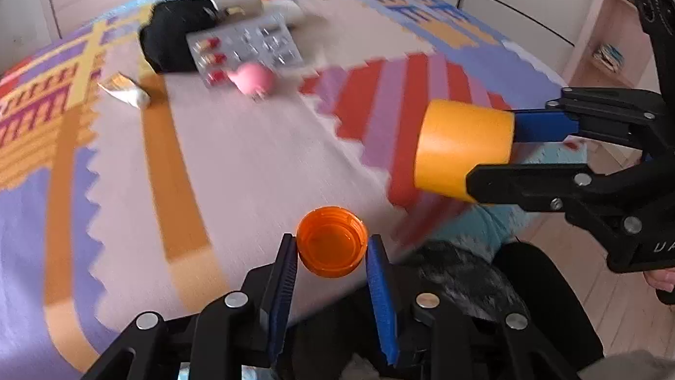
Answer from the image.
Estimate the distance between the camera and the pink ball. (Unit: inches) Reply in plain English.
8.0 inches, roughly.
Tell me the width of the pink ball in the real world. (Unit: inches) Reply in plain English.
I'd say 1.0 inches.
For the patterned bedspread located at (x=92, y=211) and the black bag located at (x=173, y=18), whose distance to the camera is larger? Reply in plain English.
Farther: the black bag
